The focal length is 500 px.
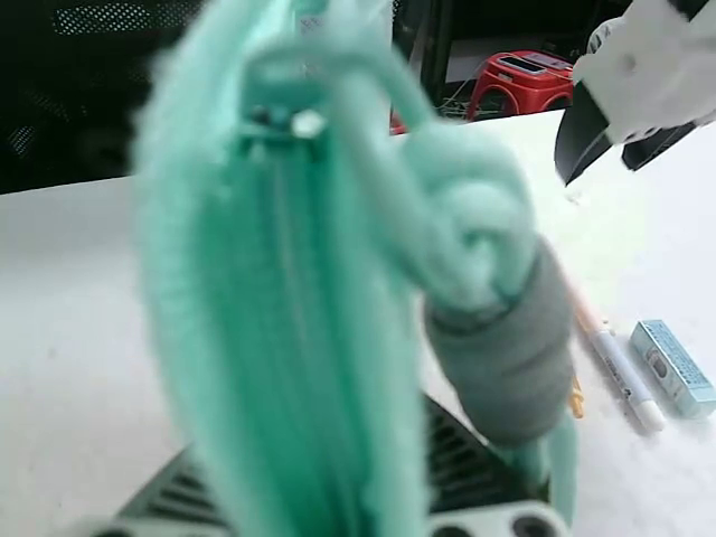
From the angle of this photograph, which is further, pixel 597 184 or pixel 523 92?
pixel 523 92

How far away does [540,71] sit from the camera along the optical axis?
5.006ft

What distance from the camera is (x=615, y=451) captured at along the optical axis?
0.25 metres

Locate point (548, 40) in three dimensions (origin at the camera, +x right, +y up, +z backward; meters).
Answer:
(0.694, 0.825, -1.854)

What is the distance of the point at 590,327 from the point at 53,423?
306mm

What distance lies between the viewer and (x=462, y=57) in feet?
6.06

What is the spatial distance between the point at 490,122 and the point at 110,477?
18.87 inches

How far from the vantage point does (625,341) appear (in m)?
0.31

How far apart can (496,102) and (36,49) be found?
1.42 m

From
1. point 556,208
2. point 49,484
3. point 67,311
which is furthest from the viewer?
point 556,208

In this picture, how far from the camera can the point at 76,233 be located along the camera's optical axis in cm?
36.7

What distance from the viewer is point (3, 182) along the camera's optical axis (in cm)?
48.7

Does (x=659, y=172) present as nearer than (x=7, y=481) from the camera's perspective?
No

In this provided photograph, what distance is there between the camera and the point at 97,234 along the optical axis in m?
0.37

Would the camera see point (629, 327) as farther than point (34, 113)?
No

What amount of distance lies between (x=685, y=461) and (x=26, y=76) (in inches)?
21.36

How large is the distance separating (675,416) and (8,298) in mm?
394

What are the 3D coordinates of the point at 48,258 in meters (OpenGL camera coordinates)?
(-0.211, 0.005, -0.345)

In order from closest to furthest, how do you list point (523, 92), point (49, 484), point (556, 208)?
1. point (49, 484)
2. point (556, 208)
3. point (523, 92)

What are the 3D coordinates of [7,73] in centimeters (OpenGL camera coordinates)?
(-29.6, 16.2, -42.3)

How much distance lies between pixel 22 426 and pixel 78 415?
0.03m

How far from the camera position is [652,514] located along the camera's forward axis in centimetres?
22.7

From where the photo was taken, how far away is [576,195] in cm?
43.8
